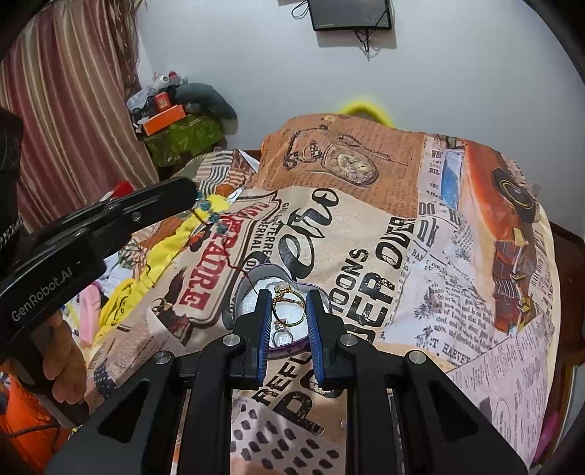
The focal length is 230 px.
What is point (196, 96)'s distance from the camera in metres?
1.16

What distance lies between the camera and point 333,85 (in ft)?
3.34

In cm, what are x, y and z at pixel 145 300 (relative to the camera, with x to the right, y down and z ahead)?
(-21.9, 9.2, 29.8)

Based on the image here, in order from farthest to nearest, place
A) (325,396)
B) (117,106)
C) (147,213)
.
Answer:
1. (117,106)
2. (325,396)
3. (147,213)

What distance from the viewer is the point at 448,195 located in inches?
15.95

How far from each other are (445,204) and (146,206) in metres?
0.45

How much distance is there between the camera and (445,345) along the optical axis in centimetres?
16.3

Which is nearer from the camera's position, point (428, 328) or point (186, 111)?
point (428, 328)

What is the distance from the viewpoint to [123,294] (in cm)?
49.8

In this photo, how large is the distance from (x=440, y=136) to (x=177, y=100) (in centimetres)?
141.7

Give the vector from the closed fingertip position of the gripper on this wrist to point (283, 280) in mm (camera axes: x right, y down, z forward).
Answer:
(-3, 6, 119)

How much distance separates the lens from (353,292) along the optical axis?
0.24 m

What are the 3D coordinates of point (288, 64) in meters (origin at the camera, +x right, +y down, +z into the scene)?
(0.018, -1.029, 1.012)

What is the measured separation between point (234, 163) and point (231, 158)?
0.103 feet

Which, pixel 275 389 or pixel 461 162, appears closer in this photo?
pixel 275 389

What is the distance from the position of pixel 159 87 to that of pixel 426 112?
1.64 metres

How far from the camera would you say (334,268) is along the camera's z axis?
0.26m

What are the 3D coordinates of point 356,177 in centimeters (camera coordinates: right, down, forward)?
(14.5, -13.1, 43.5)

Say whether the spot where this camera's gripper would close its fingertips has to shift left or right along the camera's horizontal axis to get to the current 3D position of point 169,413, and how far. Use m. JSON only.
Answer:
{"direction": "left", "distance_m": 0.036}

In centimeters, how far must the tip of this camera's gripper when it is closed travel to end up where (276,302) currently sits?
10.5

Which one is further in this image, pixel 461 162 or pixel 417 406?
pixel 461 162

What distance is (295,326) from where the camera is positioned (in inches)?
8.21

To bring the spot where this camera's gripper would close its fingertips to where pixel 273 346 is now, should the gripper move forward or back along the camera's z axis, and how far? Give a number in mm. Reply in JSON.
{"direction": "forward", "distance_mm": 67}

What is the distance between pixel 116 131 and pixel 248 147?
1.07 meters

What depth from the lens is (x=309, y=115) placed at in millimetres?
605

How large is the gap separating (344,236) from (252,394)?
222 millimetres

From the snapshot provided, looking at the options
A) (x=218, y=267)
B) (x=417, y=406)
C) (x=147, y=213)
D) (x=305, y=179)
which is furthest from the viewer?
(x=305, y=179)
